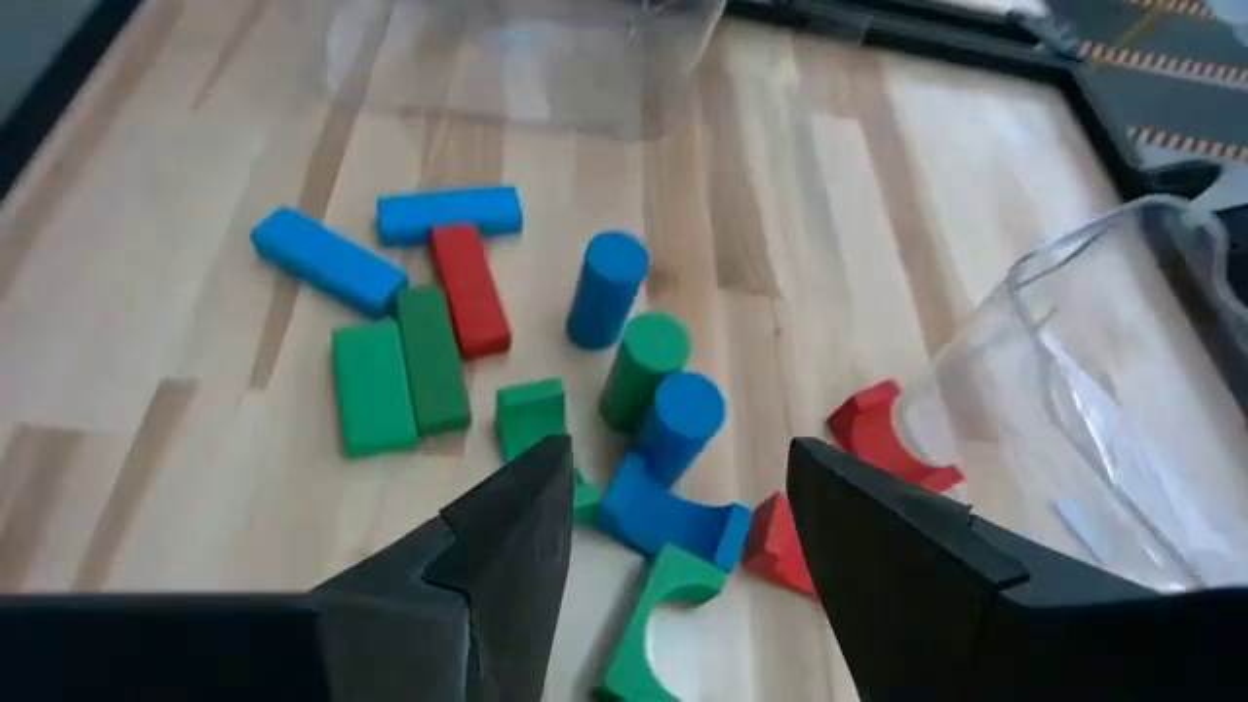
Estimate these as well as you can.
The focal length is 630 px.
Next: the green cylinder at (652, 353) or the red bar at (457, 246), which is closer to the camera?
The green cylinder
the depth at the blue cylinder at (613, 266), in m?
0.286 meters
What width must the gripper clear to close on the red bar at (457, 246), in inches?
0.9 inches
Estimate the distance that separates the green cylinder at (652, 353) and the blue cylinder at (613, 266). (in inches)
1.9 inches
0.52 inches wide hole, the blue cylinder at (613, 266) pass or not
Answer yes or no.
No
